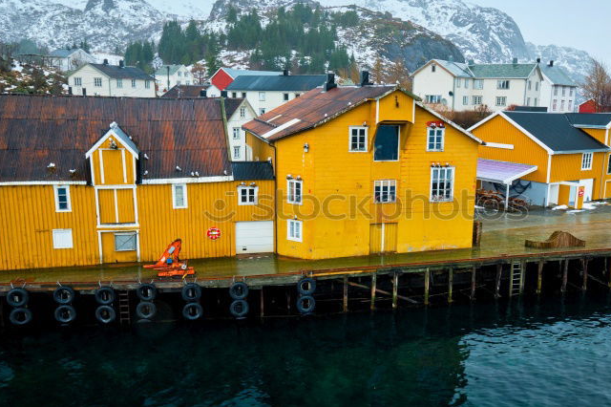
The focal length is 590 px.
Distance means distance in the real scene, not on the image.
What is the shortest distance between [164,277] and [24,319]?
674cm

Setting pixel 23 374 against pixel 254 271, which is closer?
pixel 23 374

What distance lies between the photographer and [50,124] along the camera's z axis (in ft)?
114

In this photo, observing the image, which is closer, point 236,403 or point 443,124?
point 236,403

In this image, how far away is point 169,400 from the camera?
24.4 metres

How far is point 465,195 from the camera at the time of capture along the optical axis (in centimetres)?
3564

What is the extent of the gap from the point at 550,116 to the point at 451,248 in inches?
985

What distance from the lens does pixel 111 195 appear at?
32618mm

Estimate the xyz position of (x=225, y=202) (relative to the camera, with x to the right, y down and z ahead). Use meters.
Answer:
(-4.44, -0.08, 33.92)

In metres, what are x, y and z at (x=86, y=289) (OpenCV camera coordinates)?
(-10.63, 4.19, 29.97)

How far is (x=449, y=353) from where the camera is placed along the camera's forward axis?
2830 centimetres

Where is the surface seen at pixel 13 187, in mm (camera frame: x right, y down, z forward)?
(-14763, -794, 31690)

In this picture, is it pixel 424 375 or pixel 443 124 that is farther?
pixel 443 124

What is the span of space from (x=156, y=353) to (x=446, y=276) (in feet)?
55.7

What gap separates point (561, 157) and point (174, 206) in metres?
32.5

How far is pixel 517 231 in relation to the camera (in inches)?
1572

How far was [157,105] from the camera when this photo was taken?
36903 millimetres

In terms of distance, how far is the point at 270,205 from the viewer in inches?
1363

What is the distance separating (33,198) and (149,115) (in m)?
8.13

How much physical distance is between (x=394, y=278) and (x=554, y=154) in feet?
73.9

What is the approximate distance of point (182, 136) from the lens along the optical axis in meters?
35.3
